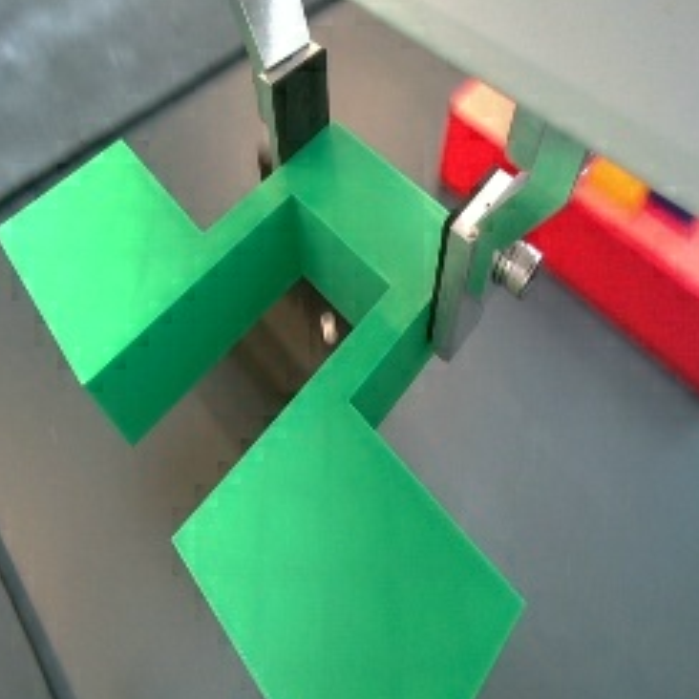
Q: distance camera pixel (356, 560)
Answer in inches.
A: 3.8 in.
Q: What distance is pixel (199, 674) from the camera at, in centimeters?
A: 21.7 cm from the camera.
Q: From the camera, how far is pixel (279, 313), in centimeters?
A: 30.1 cm or so.
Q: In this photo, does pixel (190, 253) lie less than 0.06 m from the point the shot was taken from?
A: no
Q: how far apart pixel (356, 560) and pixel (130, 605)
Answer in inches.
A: Roughly 7.3 in in a straight line.
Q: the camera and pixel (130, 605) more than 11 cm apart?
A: yes
